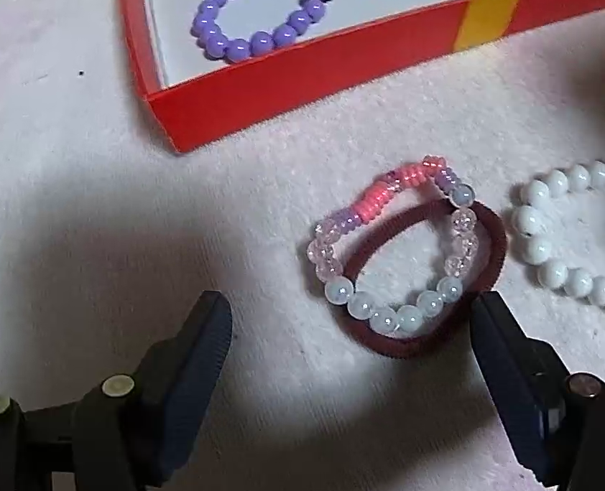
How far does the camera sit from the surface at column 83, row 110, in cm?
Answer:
17.3 cm
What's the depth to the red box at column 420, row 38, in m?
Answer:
0.139 m
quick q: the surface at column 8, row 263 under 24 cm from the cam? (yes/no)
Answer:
Yes
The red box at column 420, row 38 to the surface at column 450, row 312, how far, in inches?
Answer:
3.7 in
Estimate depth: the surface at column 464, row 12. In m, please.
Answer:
0.131 m
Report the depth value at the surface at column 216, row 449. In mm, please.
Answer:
123 mm
